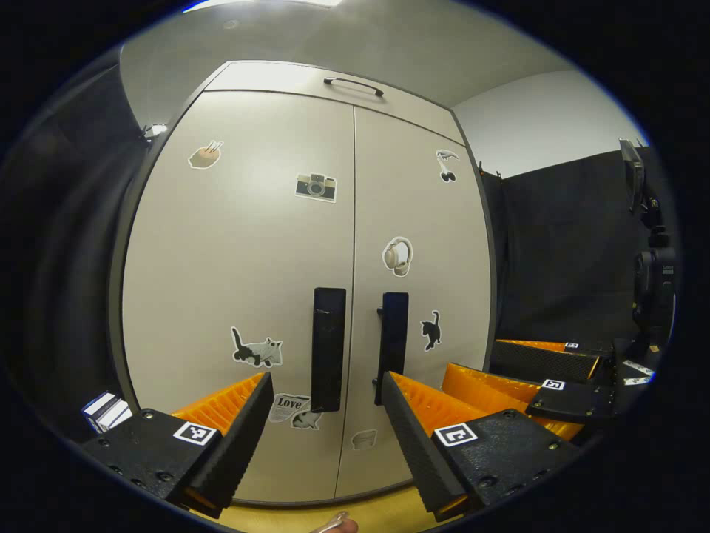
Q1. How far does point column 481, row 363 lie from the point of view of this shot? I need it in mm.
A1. 325 millimetres

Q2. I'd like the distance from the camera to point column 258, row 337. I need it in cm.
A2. 21.0 centimetres

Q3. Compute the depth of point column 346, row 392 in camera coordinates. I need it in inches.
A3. 9.2 inches

